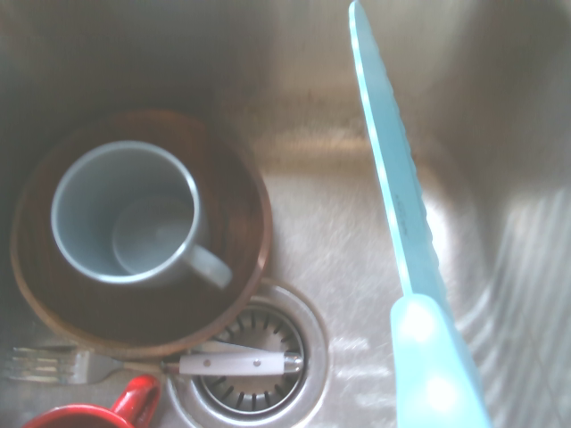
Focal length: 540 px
Prompt: The drain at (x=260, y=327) is the target. Which way does the brown wooden bowl at (x=119, y=321) have to move in the image to reach it, right or left?
Response: right

Prompt: Can you tell me if the brown wooden bowl at (x=119, y=321) is narrow enough for a gripper that opens to 0.21m?
Response: yes

